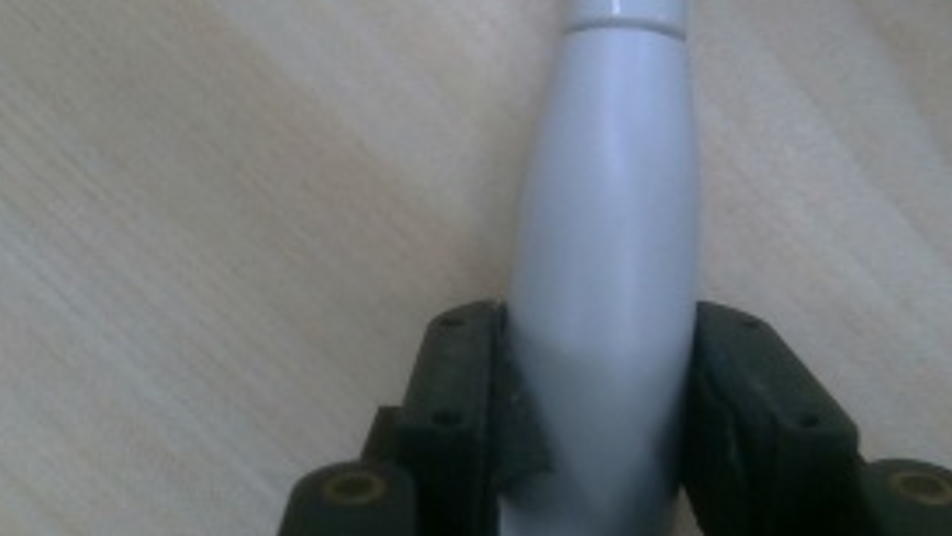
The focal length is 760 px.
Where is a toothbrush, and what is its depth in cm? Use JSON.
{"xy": [600, 303], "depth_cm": 8.5}
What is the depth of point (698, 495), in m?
0.09
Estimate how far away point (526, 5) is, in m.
0.11
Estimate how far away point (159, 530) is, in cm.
12.5
